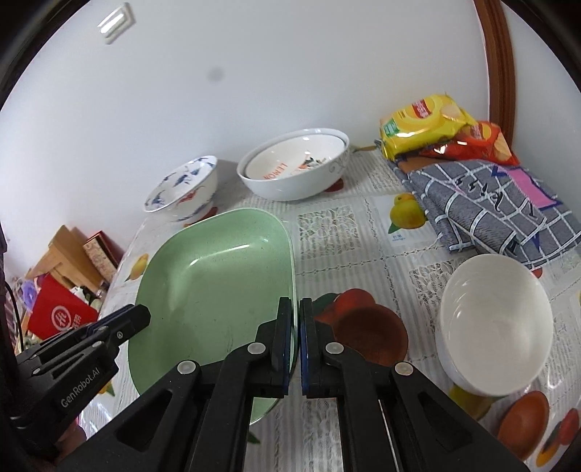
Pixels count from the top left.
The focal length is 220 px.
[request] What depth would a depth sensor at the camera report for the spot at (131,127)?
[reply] Approx. 37.1 centimeters
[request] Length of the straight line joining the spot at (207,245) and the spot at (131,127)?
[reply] Approx. 45.7 centimeters
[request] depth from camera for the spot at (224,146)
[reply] Approx. 43.9 centimeters
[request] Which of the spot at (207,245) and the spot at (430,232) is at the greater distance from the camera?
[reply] The spot at (430,232)
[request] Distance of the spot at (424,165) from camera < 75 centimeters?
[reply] Yes
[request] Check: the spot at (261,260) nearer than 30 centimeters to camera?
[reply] Yes
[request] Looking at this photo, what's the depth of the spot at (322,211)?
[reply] Approx. 32.2 centimeters
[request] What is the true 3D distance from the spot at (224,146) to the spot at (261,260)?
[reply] Approx. 37.1 centimeters
